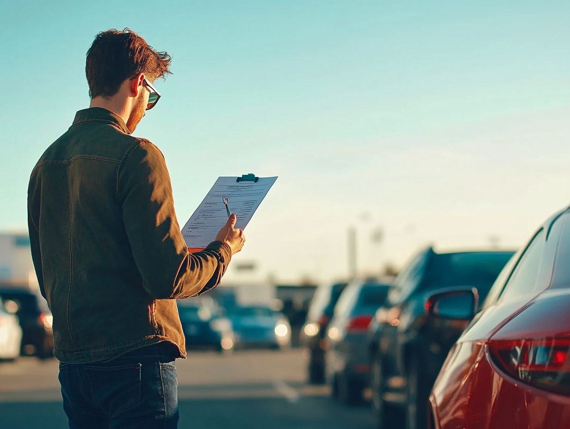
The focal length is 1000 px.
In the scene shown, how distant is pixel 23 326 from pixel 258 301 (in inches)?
895

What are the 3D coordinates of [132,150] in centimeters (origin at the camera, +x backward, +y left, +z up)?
(-303, 46, 19)

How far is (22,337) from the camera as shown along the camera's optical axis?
24422 mm

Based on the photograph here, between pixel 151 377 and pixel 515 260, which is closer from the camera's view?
pixel 151 377

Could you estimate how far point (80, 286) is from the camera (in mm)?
3029

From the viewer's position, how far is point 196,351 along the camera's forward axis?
31953mm

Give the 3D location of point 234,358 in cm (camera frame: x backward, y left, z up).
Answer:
(-2666, 134, -385)

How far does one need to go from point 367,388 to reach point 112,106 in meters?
10.4

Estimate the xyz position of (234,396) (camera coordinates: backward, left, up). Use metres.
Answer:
(-13.86, 0.70, -2.54)

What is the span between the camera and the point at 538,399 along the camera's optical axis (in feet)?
9.09

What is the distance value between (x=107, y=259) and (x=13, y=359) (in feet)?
66.6

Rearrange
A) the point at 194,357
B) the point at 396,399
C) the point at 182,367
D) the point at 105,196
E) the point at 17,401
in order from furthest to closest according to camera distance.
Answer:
the point at 194,357 > the point at 182,367 > the point at 17,401 > the point at 396,399 > the point at 105,196

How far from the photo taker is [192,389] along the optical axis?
15.2 metres

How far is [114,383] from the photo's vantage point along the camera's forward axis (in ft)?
9.89

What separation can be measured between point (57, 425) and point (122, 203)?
770cm

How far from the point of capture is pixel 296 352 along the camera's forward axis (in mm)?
31891

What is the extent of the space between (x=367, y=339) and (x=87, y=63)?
9054 mm

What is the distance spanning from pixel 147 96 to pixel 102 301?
748 millimetres

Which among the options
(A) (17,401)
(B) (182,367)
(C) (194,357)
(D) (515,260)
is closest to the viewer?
(D) (515,260)

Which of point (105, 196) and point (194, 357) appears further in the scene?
point (194, 357)

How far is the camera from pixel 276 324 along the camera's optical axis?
3189cm

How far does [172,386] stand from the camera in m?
3.11

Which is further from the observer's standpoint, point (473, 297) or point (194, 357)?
point (194, 357)
